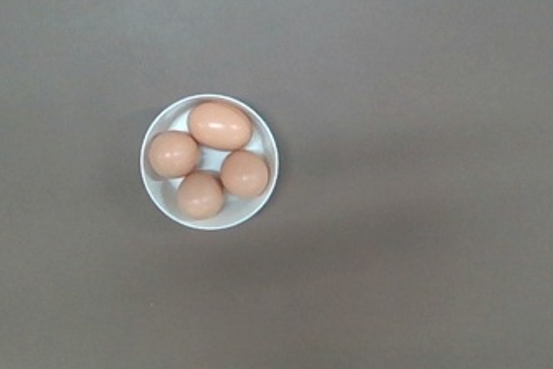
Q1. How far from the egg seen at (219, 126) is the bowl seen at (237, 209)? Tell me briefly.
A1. Around 3 inches.

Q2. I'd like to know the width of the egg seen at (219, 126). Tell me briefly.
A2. roughly 2 inches

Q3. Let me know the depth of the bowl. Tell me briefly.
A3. I'd estimate 22 inches.

